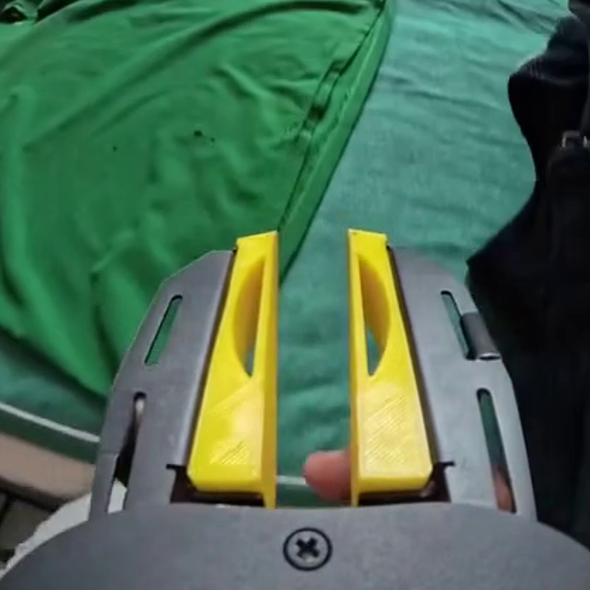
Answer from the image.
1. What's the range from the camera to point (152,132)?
43.9 centimetres.
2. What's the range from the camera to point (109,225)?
39.3 centimetres.
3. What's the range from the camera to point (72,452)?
31.1 centimetres.
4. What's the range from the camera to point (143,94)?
46.4 centimetres.
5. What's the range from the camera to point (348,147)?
42.8 centimetres.
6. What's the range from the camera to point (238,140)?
42.5 centimetres.
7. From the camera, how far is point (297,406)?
32.3 centimetres.
